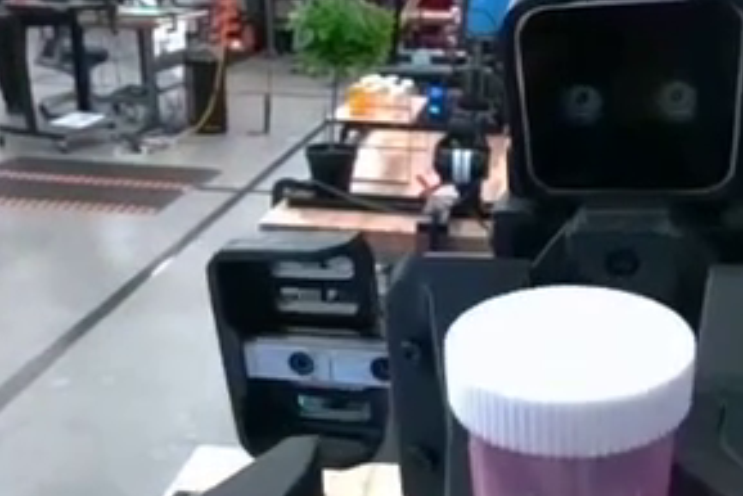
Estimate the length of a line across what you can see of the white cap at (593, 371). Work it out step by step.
Actual span ≈ 2.9 cm
Edge pixels: (446, 371), (692, 371)
Span in the image = 692 - 446 = 246 px
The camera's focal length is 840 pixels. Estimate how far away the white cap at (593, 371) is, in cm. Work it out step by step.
Distance = focal length * actual span / span in the image = 840 * 2.9 / 246 = 9.9 cm
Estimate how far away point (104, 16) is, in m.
5.009
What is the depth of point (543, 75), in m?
0.165
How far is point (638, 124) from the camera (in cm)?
16.9
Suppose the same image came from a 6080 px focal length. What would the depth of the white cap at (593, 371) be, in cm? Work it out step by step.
Distance = focal length * actual span / span in the image = 6080 * 2.9 / 246 = 71.7 cm
